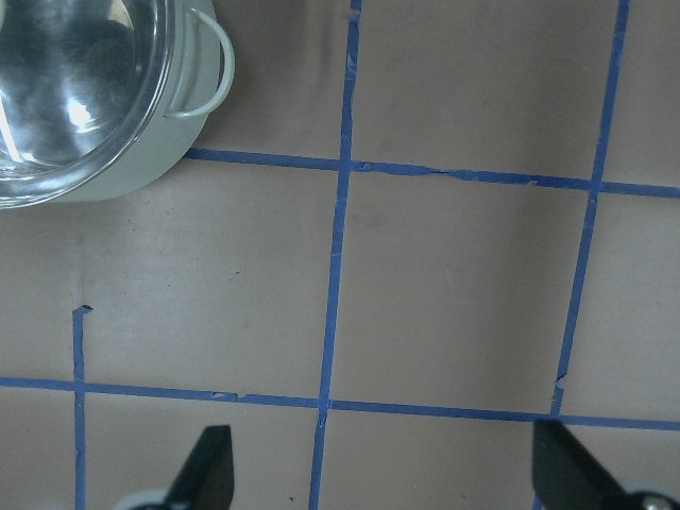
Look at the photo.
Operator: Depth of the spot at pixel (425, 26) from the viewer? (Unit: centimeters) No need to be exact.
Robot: 43cm
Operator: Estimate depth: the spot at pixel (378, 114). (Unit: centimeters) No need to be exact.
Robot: 45cm
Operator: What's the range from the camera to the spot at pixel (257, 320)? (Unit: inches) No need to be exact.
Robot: 19in
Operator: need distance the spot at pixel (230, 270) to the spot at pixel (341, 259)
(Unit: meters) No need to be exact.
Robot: 0.11m
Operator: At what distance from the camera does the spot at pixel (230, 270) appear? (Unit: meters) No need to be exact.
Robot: 0.47m
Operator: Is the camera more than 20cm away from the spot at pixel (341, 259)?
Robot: Yep
